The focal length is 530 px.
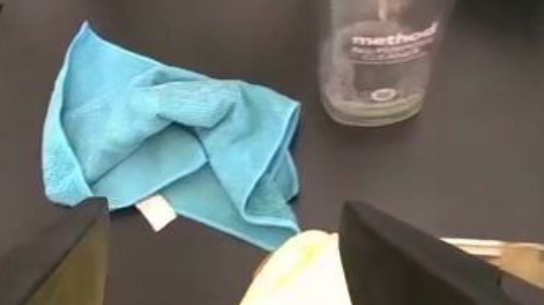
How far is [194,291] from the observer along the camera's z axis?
378 millimetres

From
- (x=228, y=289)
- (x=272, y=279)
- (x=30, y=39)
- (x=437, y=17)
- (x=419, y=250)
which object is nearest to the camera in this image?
(x=419, y=250)

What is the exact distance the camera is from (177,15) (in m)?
0.48

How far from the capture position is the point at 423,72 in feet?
1.18

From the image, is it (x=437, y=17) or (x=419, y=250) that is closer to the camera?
(x=419, y=250)

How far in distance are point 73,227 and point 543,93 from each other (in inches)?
16.16

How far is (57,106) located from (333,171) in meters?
0.23

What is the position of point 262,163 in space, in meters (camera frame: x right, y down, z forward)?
(-0.009, 0.007, 0.384)

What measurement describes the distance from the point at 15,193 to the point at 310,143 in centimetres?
24.9

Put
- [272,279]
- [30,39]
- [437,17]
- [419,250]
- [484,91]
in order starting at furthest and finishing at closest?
[30,39] → [484,91] → [437,17] → [272,279] → [419,250]

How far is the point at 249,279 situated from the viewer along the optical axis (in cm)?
37.9

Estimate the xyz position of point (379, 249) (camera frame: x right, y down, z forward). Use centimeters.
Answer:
(1.7, 1.6, 9.4)

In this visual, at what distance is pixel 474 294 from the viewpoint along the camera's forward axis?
0.07 metres

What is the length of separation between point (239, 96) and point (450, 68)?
0.544ft

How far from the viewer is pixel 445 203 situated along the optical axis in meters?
0.39

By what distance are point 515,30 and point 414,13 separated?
0.597ft

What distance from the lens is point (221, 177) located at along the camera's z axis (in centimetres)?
39.1

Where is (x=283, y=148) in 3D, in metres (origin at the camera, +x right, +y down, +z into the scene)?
(0.007, -0.003, 0.401)

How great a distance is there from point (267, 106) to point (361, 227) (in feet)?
1.02

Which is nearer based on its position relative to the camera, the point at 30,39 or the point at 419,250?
the point at 419,250

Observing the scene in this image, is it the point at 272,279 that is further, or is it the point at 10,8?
the point at 10,8

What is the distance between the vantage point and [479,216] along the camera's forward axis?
38.7cm

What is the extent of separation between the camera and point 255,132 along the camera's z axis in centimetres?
40.1
